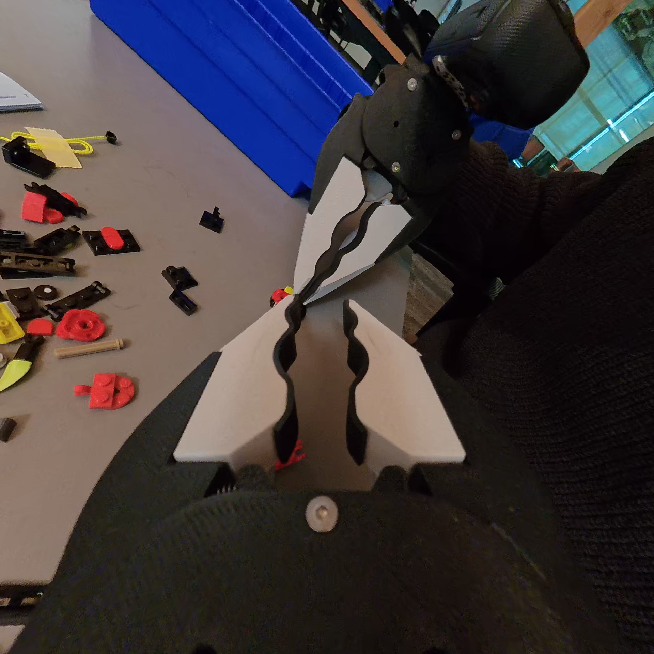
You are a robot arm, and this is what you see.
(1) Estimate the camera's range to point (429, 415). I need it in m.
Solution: 0.074 meters
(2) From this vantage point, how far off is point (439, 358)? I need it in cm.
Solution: 28.0 centimeters
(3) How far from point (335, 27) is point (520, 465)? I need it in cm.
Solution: 196.9 centimeters
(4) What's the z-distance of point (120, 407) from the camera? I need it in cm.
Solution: 13.3 centimeters
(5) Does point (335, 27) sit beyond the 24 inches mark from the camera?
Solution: yes
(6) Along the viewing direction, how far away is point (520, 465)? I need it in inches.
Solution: 2.5 inches
